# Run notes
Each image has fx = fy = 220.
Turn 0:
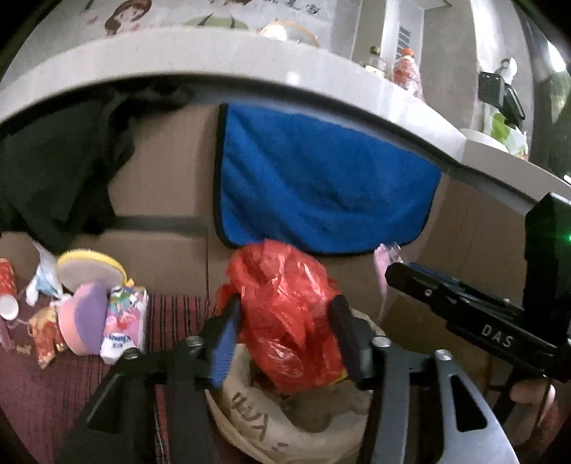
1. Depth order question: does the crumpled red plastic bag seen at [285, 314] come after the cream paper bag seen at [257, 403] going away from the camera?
no
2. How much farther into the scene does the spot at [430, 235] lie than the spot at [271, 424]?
231 mm
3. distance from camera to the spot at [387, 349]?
70 mm
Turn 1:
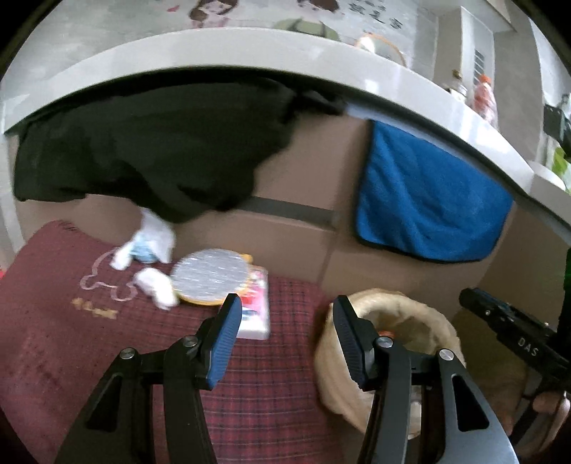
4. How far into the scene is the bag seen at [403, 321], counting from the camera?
341 mm
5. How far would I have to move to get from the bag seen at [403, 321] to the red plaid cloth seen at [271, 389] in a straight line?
275 mm
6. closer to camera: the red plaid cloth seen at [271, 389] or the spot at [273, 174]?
the red plaid cloth seen at [271, 389]
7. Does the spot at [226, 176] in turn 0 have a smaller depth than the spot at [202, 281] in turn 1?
yes
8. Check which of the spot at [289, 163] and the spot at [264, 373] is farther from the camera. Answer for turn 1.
the spot at [289, 163]
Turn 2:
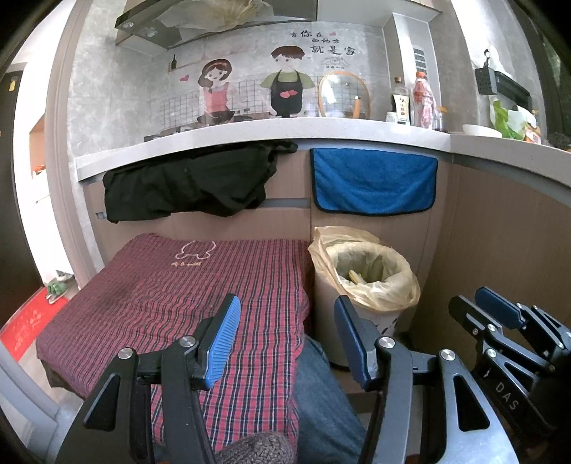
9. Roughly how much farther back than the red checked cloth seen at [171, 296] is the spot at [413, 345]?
286 mm
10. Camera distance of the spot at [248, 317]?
363 mm
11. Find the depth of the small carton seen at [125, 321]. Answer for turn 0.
195 mm
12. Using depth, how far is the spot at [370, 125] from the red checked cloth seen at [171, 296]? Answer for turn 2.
604 mm
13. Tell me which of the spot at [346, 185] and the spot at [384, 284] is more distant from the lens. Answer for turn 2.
the spot at [346, 185]
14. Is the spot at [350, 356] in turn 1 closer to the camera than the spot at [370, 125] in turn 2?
yes
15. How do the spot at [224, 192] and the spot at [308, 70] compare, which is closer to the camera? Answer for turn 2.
the spot at [224, 192]
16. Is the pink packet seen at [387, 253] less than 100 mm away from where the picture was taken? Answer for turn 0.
no
